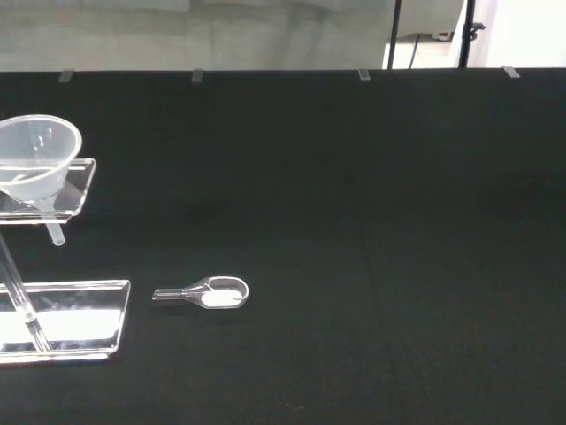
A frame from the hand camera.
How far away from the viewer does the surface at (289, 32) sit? The camera is separated from the surface at (289, 32) by 114 cm.
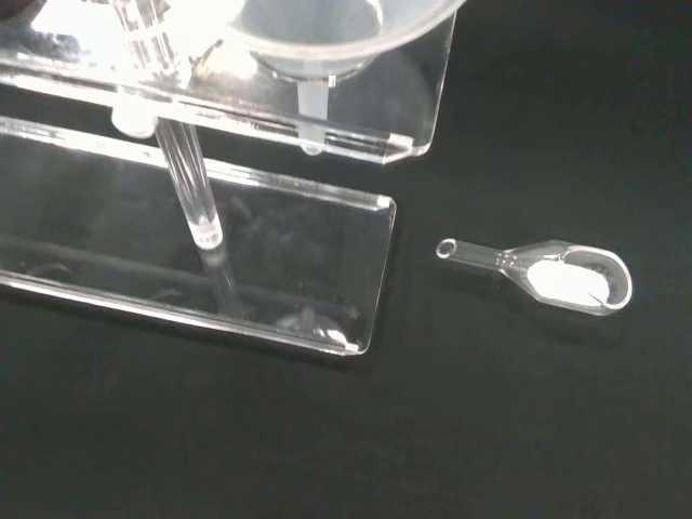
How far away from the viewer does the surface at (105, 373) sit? The camera is separated from the surface at (105, 373) by 34 cm.
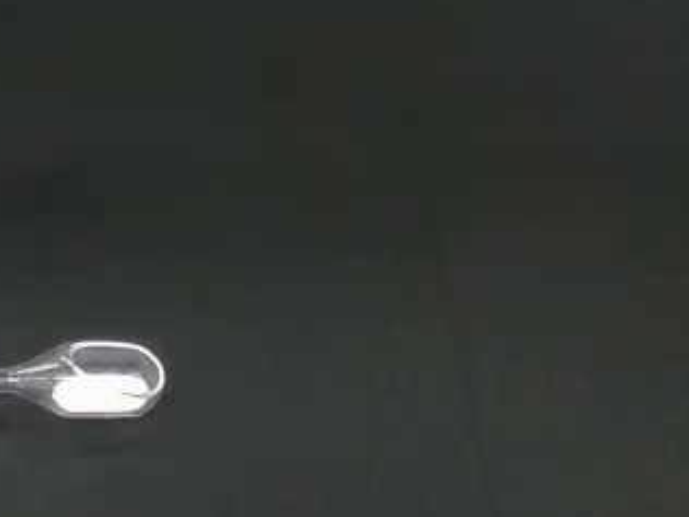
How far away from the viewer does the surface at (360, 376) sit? The camera is separated from the surface at (360, 376) by 66 cm.
